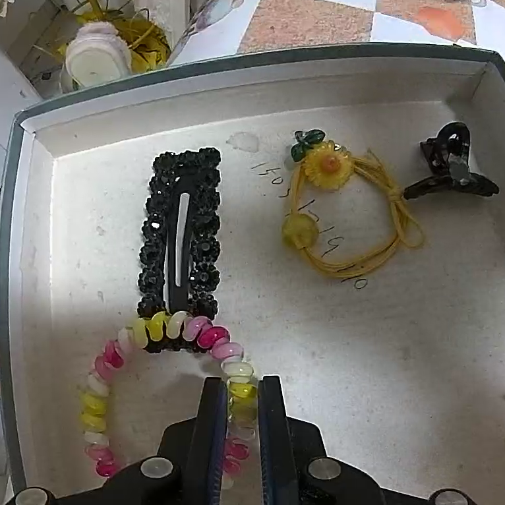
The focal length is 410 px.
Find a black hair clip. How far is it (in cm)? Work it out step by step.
Location: (179, 252)
Edges: (142, 232), (215, 233)
Size in pixels = √((215 - 142)² + (233 - 232)²) = 73 px
Physical size ≈ 2.8 cm
Depth = focal length · physical size / size in pixels = 410 · 2.8 / 73 = 15.7 cm
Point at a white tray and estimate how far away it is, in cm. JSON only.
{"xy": [465, 368], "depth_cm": 13.6}
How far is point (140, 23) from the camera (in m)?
0.74
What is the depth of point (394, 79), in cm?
15.2
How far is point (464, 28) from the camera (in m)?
0.18
